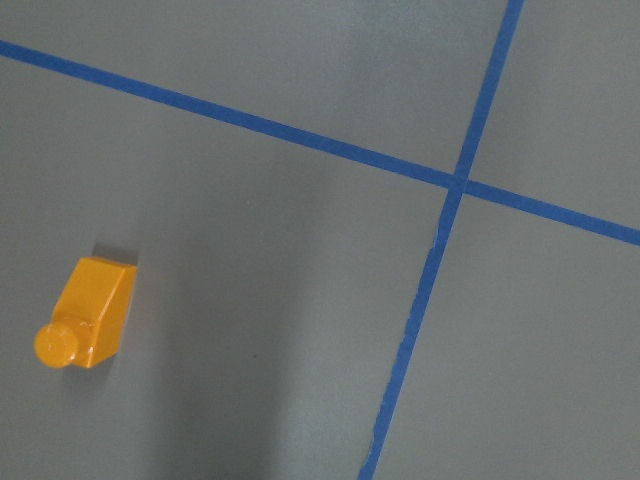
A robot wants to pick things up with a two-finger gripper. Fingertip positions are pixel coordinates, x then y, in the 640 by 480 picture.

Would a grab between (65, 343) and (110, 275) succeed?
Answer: No

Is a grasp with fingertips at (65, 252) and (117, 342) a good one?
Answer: No

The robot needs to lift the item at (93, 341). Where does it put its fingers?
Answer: [[48, 299], [127, 319]]

